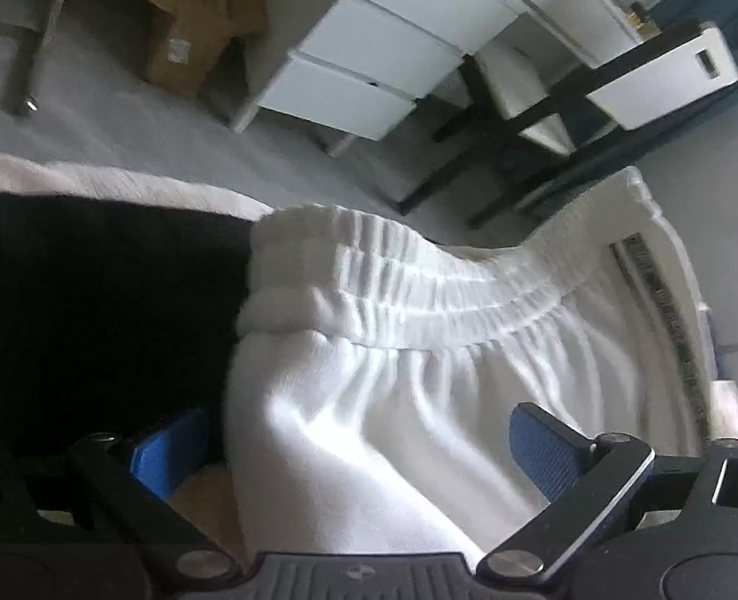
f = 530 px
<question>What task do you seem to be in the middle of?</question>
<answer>handling or folding clothing</answer>
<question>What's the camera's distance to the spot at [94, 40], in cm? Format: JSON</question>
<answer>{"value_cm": 103.2}</answer>
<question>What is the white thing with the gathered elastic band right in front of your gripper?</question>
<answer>a garment, probably pants or shorts</answer>
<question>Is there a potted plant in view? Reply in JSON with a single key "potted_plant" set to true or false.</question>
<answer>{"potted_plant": false}</answer>
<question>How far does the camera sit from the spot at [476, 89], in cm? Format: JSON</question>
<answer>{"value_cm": 124.8}</answer>
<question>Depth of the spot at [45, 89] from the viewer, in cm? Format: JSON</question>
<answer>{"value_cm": 90.1}</answer>
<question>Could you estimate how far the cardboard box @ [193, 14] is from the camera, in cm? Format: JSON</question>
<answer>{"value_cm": 94.9}</answer>
